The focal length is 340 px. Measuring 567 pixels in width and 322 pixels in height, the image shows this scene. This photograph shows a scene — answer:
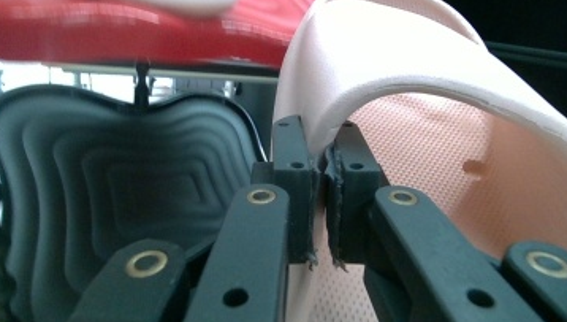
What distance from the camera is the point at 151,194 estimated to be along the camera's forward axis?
0.33 m

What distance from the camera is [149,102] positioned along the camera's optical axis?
395 millimetres

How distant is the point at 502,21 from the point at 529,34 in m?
0.10

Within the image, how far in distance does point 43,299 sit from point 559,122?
306 millimetres

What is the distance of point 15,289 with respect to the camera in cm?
23.8

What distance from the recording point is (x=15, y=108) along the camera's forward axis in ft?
1.04

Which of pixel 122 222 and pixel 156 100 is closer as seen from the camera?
pixel 122 222

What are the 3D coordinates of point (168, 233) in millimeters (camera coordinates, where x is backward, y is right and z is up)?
(-316, -105, -67)

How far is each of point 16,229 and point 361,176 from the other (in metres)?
0.29

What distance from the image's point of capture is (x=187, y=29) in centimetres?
17.0

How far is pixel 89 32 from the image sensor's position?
13.4 centimetres

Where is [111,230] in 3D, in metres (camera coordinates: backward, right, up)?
(-0.293, -0.146, -0.059)

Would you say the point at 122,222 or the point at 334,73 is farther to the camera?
the point at 122,222

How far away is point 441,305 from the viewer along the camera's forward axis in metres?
0.05

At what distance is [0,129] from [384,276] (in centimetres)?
35.4

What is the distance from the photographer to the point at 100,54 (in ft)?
0.46

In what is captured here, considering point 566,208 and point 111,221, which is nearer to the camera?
point 566,208

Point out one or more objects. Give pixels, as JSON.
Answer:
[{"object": "pink slipper", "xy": [430, 107]}]
